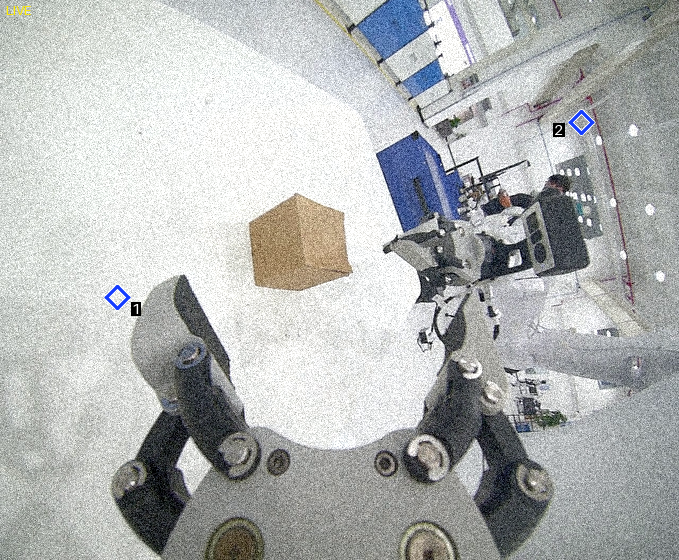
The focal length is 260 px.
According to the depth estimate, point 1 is 18.3 cm from the camera.
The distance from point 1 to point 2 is 848.2 cm.
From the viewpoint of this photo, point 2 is 516.2 cm away.
